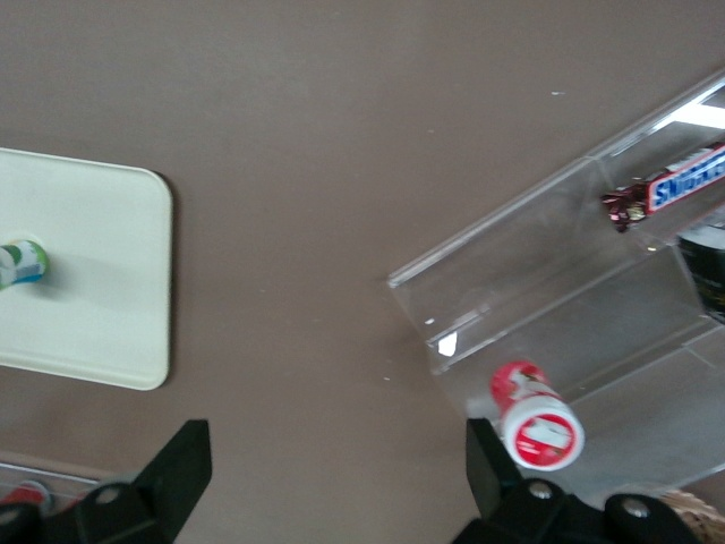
Prompt: Q: how far are the fingertips from the red-lidded gum canister at pixel x=536, y=416? A rough figure will do.
Response: 8 inches.

